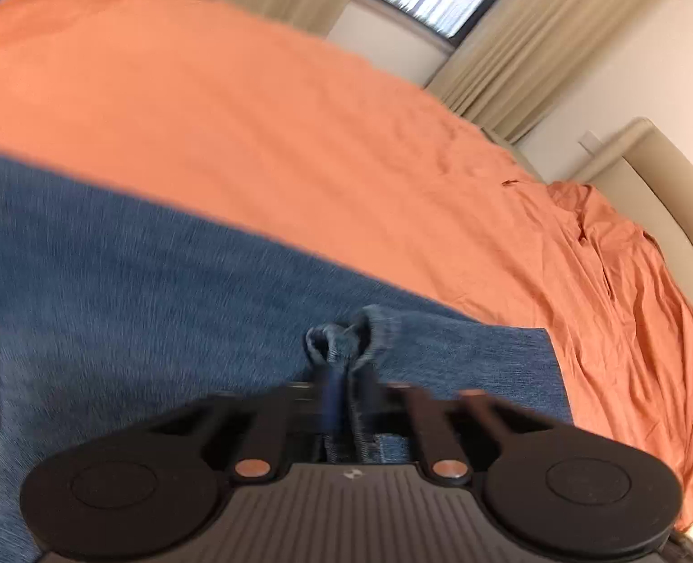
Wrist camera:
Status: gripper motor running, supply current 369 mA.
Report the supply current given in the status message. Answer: The supply current is 369 mA.
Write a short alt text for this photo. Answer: A gripper reaches toward blue denim fabric lying on a bed with orange bedding.
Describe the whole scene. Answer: A dark gripper is at the bottom of the view, close to a raised fold in a piece of blue denim. The denim lies on a bed covered in orange fabric, with a beige headboard to the right. Beige curtains, a pale wall and part of a window are visible in the background.
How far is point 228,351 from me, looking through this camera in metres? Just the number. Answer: 0.152
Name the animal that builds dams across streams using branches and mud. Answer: The beaver builds dams from branches and mud.
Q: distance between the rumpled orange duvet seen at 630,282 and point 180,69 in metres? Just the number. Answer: 0.974
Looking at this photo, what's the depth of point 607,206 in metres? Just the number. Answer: 0.848
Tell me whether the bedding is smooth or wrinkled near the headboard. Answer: It is wrinkled and bunched up near the headboard.
